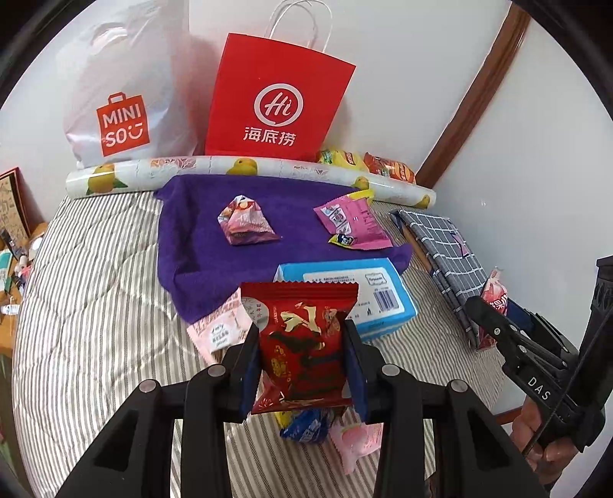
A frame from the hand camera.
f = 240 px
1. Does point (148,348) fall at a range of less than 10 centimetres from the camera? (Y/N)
N
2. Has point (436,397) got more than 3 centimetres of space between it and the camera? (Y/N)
Y
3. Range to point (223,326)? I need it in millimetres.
203 millimetres from the camera.
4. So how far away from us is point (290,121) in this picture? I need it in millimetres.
Looks like 365 millimetres.
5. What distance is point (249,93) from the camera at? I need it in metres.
0.300 metres, roughly.
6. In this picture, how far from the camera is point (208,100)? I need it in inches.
It's about 13.8 inches away.
